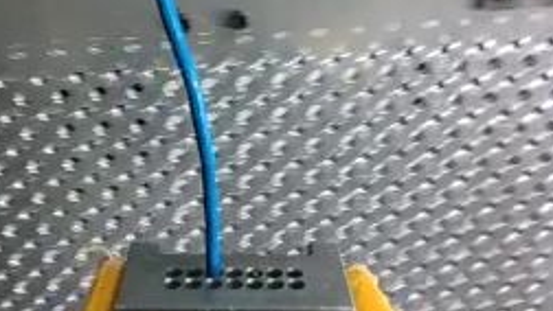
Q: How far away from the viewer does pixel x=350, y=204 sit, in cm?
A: That's 41 cm.
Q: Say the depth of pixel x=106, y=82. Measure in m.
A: I'd say 0.35 m.
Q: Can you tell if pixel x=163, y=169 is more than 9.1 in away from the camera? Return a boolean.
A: True
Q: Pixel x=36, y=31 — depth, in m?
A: 0.34 m, roughly.
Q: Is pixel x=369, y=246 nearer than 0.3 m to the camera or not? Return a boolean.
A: False
